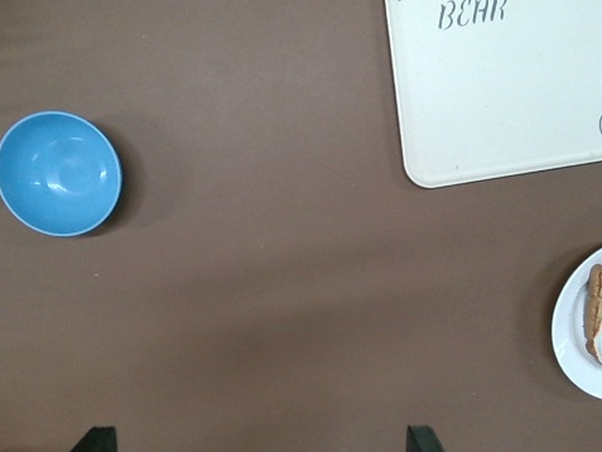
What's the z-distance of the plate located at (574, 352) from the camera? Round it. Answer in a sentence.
The depth is 25 inches.
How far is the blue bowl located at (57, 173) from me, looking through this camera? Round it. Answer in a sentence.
It's roughly 22 inches from the lens.
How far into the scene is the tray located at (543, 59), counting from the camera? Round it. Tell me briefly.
Roughly 23 inches from the viewpoint.
